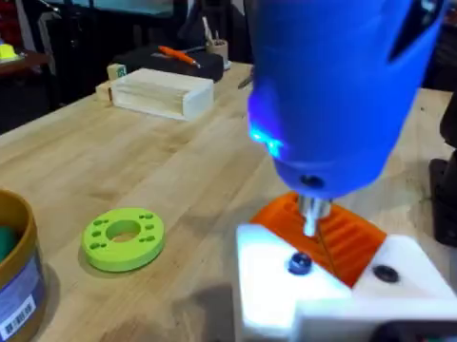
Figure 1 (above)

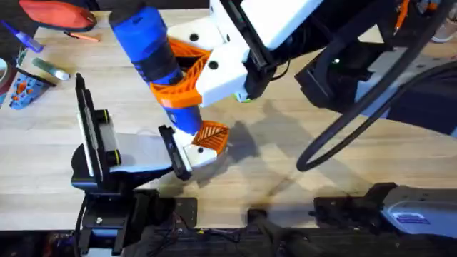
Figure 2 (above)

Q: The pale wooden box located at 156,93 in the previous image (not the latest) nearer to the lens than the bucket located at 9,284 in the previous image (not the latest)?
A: No.
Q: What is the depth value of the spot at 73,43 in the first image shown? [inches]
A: About 74.9 inches.
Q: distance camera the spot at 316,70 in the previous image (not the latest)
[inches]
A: About 3.2 inches.
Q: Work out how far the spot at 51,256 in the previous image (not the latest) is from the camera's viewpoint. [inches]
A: About 14.7 inches.
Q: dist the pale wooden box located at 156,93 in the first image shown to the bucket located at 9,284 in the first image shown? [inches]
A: About 20.1 inches.
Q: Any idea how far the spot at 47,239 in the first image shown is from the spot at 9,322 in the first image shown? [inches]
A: About 5.9 inches.
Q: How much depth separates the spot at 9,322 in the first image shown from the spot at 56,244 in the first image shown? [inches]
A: About 5.3 inches.
